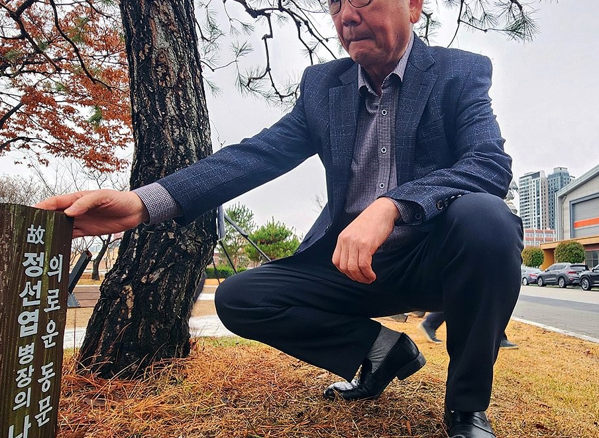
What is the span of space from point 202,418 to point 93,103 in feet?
27.0

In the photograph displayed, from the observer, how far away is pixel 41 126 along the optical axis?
30.6 feet

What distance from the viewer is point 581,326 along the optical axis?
550 cm

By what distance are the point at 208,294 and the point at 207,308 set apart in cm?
350

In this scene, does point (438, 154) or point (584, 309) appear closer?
point (438, 154)

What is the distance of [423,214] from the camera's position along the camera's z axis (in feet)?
3.54

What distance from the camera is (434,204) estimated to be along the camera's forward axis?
1.08 metres

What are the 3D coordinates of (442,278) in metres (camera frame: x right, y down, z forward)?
(0.36, 0.15, 1.13)

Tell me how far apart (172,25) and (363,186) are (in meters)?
1.22

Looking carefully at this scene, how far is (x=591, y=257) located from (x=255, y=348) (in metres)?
31.8

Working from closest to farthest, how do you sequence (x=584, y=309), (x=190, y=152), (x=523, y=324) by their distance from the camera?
(x=190, y=152) < (x=523, y=324) < (x=584, y=309)

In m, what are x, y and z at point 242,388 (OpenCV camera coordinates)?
(-0.21, 0.62, 1.60)

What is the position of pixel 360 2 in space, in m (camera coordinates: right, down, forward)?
(0.18, -0.62, 1.26)

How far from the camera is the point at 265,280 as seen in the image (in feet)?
4.42

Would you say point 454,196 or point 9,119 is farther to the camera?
point 9,119

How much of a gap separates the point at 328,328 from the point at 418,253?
13.5 inches

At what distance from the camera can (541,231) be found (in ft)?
180

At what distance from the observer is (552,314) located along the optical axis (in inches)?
286

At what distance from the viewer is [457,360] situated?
1.12 meters

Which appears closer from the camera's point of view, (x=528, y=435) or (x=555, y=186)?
(x=528, y=435)

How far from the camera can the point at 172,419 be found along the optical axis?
4.39 ft

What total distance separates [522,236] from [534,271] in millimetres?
26677

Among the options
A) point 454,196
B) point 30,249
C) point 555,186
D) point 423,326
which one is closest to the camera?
point 30,249
